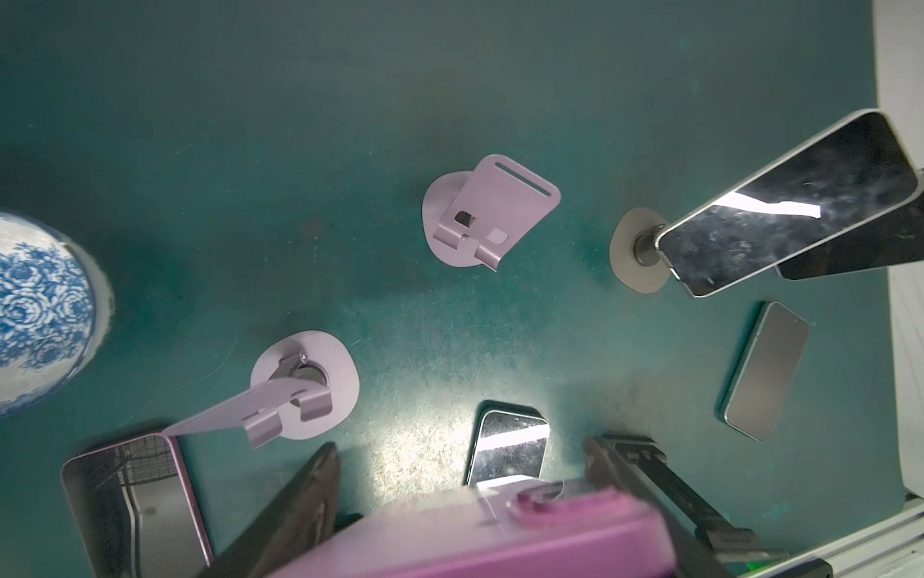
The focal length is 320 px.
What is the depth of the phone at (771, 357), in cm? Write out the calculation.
Actual size ~ 14.8 cm
Edge pixels: (743, 432), (789, 310)
Size in pixels = sqrt((789 - 743)**2 + (432 - 310)**2) = 130 px
Depth = focal length * actual size / size in pixels = 320 * 14.8 / 130 = 36.4 cm
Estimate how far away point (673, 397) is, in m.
0.359
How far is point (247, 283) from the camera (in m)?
0.264
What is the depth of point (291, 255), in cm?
27.0
